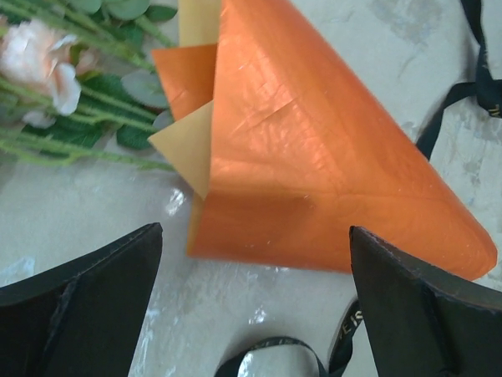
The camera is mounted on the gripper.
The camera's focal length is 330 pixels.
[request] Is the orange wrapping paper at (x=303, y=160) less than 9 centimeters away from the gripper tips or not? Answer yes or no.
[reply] Yes
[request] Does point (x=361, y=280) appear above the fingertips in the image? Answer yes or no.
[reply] No
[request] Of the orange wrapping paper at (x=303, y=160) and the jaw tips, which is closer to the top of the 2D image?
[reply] The orange wrapping paper at (x=303, y=160)
